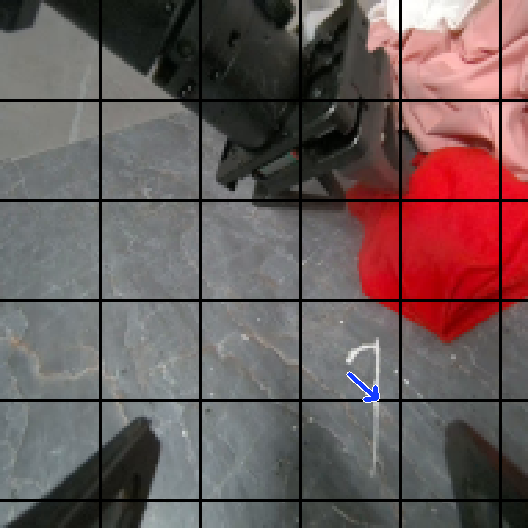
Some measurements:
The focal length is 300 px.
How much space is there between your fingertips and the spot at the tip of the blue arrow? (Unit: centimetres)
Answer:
about 9.1 cm
